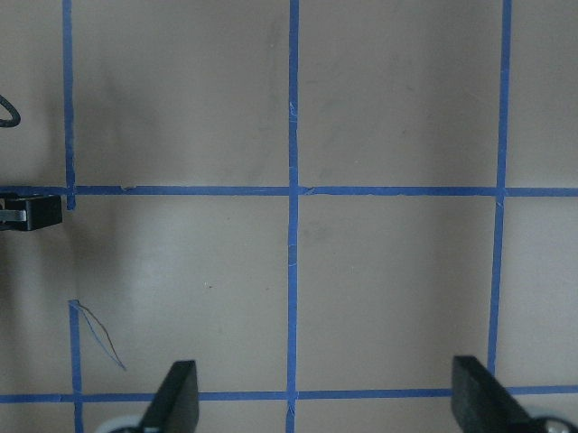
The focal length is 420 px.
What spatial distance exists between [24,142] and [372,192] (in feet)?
1.271

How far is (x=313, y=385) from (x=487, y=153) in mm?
335

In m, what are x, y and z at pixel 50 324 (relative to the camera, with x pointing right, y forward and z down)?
(-0.274, 0.476, 0.123)

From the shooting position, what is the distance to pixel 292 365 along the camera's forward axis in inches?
19.34

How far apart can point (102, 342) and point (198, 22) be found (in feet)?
1.225

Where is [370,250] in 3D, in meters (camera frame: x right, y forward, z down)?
(0.092, 0.482, 0.039)

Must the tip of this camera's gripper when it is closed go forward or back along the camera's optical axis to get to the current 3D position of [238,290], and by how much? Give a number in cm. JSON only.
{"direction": "forward", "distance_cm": 32.1}

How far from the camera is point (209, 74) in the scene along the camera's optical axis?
0.457 metres

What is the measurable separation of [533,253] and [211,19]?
1.476ft

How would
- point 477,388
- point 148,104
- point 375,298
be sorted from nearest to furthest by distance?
point 477,388, point 148,104, point 375,298

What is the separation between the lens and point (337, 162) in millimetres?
472

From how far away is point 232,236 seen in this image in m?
0.475

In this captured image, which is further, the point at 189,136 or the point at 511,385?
the point at 511,385

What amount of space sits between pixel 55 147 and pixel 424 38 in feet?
1.387

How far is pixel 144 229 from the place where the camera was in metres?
0.470

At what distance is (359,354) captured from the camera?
1.618 feet

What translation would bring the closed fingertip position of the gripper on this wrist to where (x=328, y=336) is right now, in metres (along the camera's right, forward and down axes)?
(0.032, 0.330, 0.083)

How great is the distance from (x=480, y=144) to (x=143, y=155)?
0.378m

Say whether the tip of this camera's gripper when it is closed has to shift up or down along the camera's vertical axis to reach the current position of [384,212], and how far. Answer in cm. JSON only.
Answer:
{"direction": "up", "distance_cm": 6.2}

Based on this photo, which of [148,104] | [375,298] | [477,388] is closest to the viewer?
[477,388]

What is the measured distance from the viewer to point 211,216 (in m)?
0.472

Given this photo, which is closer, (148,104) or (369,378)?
(148,104)

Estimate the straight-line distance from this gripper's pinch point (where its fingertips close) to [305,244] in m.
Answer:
0.320

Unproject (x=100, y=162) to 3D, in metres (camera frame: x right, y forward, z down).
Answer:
(-0.209, 0.462, -0.059)

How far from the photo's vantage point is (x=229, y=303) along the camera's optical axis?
0.482 metres

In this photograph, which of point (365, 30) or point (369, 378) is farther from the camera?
point (369, 378)

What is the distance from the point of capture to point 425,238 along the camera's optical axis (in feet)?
1.586
